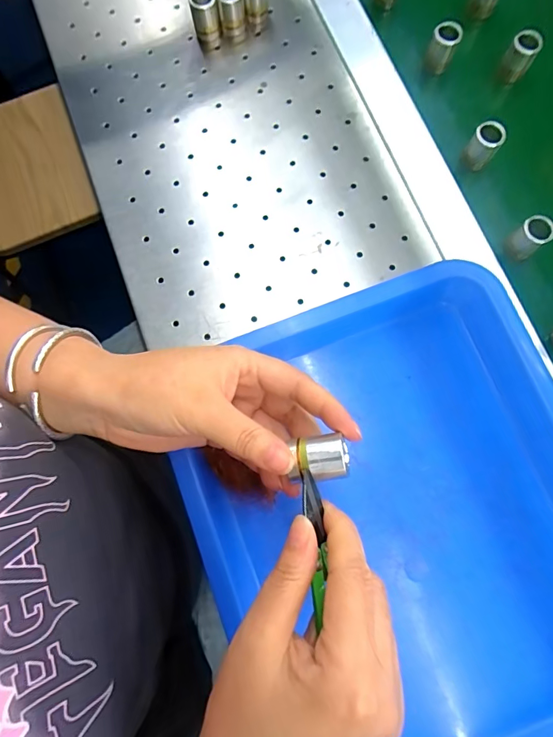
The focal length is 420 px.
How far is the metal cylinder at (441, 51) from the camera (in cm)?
36.5
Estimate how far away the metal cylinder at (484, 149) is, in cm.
34.4
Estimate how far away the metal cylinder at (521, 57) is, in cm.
36.3
